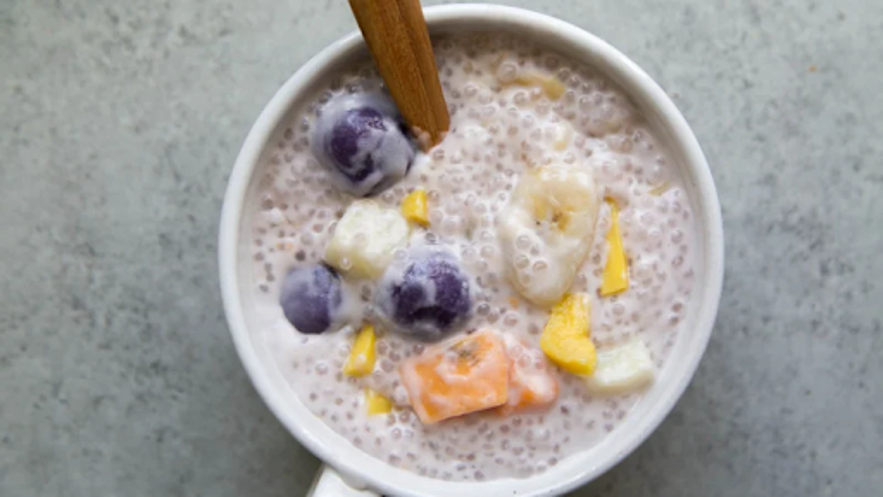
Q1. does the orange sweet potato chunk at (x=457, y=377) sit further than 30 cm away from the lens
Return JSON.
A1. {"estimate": true}

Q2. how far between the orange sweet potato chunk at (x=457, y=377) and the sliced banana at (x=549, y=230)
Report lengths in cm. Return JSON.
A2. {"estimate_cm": 4.2}

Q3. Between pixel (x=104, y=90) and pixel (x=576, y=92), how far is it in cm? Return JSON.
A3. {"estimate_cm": 14.4}

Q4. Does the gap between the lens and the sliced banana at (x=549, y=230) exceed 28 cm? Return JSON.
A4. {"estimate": true}

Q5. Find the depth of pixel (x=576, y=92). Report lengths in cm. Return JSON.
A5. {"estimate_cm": 36.4}

